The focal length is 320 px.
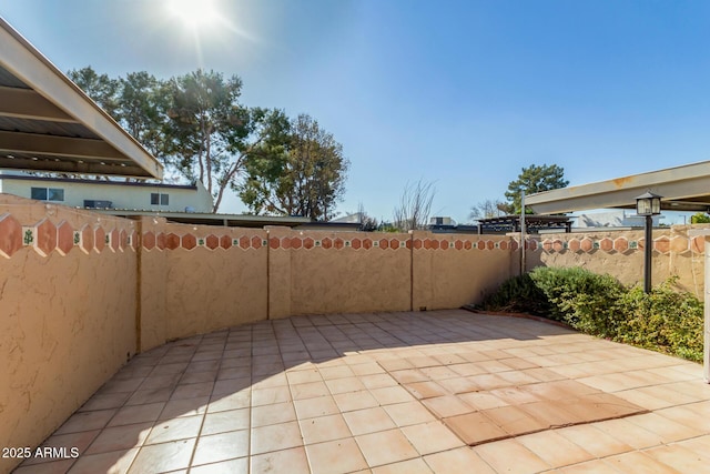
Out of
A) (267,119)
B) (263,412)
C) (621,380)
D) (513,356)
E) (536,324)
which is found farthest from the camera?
(267,119)

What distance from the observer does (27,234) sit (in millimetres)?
2090

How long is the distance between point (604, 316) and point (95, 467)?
6.25 meters

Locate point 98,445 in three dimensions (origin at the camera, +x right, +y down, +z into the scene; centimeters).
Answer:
(-173, 140, 217)

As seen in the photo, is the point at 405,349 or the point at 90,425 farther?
the point at 405,349

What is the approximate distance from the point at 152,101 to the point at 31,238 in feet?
58.4

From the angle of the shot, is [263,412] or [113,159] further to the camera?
[113,159]

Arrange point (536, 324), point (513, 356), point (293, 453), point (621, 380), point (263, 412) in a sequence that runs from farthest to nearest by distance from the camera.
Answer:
1. point (536, 324)
2. point (513, 356)
3. point (621, 380)
4. point (263, 412)
5. point (293, 453)

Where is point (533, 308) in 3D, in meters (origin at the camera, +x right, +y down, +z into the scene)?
(3.52, 1.40, 6.38)

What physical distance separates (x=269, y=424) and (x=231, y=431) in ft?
0.87

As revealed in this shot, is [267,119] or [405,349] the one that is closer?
[405,349]

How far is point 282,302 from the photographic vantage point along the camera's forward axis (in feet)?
19.5

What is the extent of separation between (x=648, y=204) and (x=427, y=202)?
7020 mm

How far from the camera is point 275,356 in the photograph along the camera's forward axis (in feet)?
13.0

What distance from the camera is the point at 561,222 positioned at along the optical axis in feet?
40.5

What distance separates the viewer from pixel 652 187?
22.8 ft

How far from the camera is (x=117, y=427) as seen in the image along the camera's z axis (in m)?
2.39

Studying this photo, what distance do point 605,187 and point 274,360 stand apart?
8.33m

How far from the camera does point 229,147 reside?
1822 cm

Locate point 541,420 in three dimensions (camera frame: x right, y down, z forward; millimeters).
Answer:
(1448, 1418, 2502)

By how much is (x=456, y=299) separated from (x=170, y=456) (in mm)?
6168

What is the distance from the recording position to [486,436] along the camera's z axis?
89.4 inches

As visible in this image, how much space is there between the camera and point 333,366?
11.9ft
